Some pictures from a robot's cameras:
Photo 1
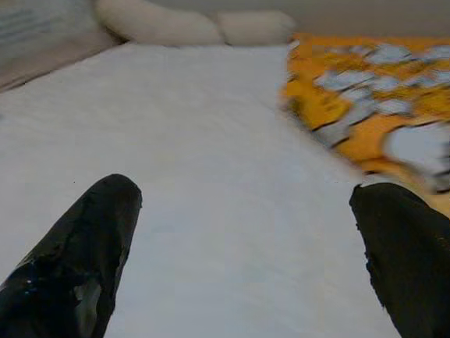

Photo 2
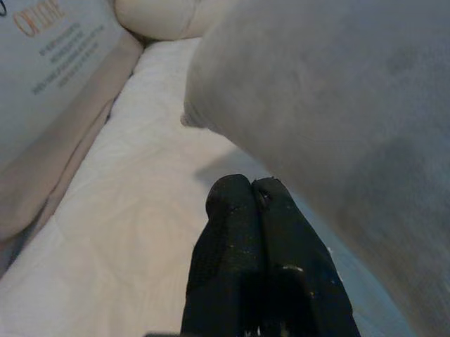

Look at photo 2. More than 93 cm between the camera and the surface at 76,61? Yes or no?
No.
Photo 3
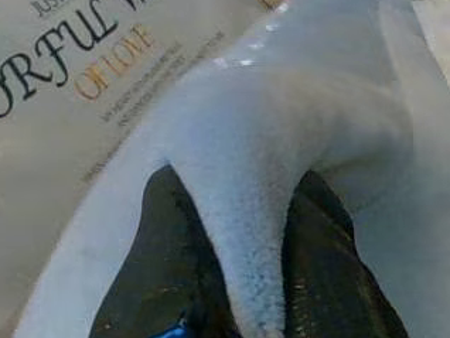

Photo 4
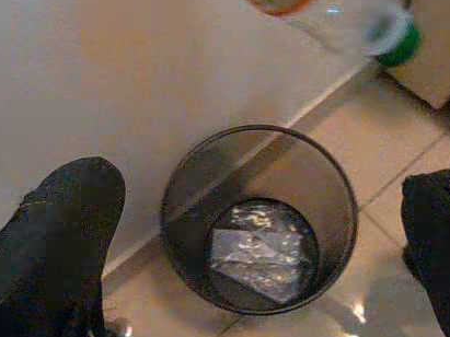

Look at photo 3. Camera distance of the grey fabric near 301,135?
The depth is 9.5 cm.
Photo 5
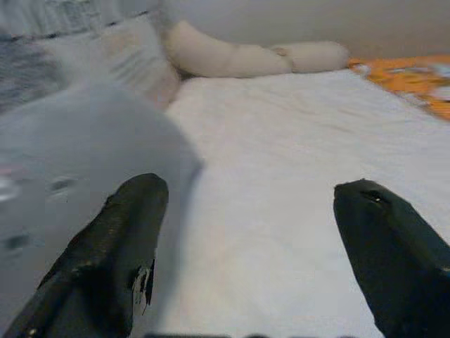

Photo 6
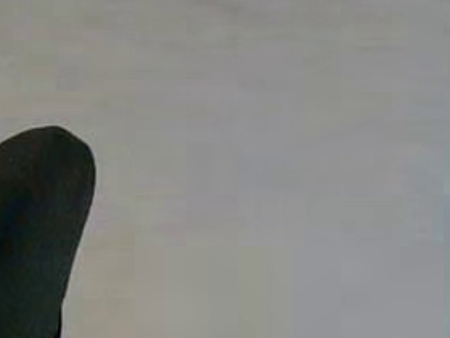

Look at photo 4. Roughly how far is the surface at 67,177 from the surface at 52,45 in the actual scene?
Just about 31.8 cm.
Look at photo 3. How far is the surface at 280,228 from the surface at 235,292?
Just about 1.1 cm.
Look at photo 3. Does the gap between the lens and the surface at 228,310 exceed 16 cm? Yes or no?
No.
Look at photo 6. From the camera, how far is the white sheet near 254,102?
The camera is 57.8 cm from the white sheet near 254,102.
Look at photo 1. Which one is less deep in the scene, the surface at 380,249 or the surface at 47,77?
The surface at 380,249.
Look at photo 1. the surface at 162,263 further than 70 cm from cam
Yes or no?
No.
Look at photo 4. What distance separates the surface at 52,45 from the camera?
Somewhere near 36.7 cm.
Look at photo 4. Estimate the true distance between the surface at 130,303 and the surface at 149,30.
The distance is about 54.6 cm.
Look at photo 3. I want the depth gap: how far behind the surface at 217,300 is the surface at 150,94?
Roughly 79.7 cm farther from the camera.
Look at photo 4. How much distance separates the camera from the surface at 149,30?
I'd estimate 42.4 cm.
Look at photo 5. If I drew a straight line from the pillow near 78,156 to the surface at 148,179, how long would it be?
About 21.2 cm.
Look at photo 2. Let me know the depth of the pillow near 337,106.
Estimated at 16.3 cm.
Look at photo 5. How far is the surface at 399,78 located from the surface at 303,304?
Roughly 99.1 cm in a straight line.
